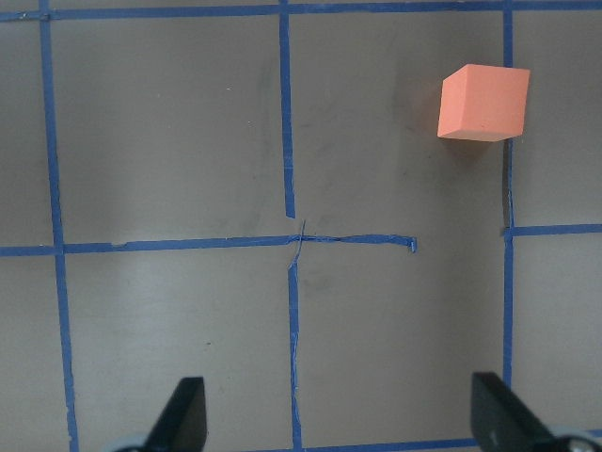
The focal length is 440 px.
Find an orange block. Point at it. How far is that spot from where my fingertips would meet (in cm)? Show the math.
Where the fingertips would meet: pixel (335, 384), depth ≈ 16.0 cm
Orange block: pixel (483, 98), depth ≈ 39.6 cm
Forward = object depth − fingertip depth = 39.6 − 16.0 = 23.6 cm
Right of the fingertips ≈ 15.3 cm
Down from the fingertips ≈ -17.5 cm
Straight-line distance = √(forward² + right² + down²) = √(23.6² + 15.3² + (-17.5)²) = 33.1 cm
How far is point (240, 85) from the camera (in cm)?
44.5
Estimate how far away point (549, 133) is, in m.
0.461
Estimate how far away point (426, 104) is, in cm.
45.4
